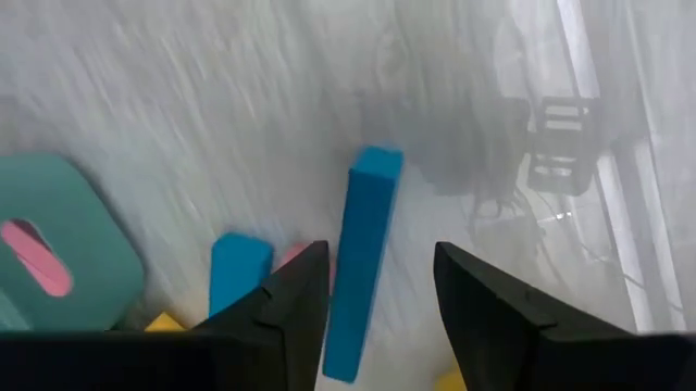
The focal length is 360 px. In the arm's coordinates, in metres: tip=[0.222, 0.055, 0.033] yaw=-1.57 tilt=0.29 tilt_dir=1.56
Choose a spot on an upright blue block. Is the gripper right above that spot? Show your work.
Upright blue block: at (361, 261)
Where the gripper would land: (389, 238)
Offset right in the picture ≈ -0.010 m
Offset up in the picture ≈ -0.010 m
Picture right, in the arm's axes = (cos(yaw), sin(yaw)) = (cos(-1.57), sin(-1.57)) = (0.001, -1.000)
Picture up, in the arm's axes = (-sin(yaw), cos(yaw)) = (1.000, 0.001)
Move = offset right × picture right + offset up × picture up = -0.010 × (0.001, -1.000) + (-0.010) × (1.000, 0.001) = (-0.010, 0.010) m
New position = tip + move = (0.222, 0.055) + (-0.010, 0.010) = (0.212, 0.065) m
Distance to move = √((-0.010)² + 0.010²) = 0.014 m
Lined up (within 0.02 m)? 0.014 < 0.02, so yes
